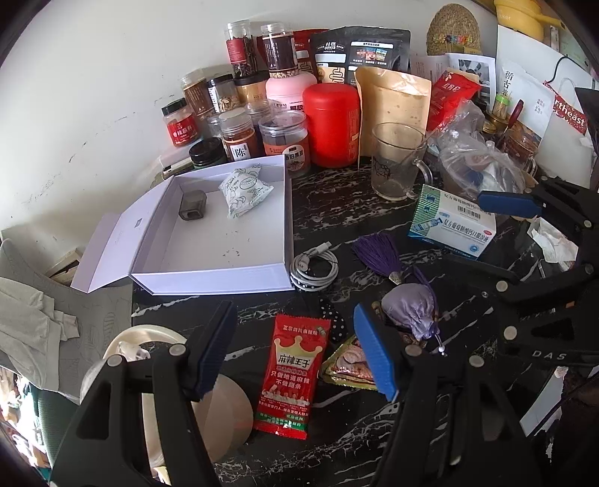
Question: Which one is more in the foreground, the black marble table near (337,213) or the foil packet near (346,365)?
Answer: The foil packet

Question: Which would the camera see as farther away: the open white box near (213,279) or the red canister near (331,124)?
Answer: The red canister

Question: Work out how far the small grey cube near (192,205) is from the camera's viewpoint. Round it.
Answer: 41 centimeters

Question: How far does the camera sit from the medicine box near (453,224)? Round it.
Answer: 29 centimeters

